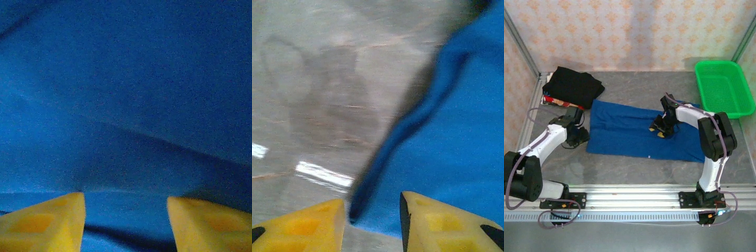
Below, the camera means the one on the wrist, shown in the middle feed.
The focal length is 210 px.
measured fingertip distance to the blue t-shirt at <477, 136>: 0.097 m
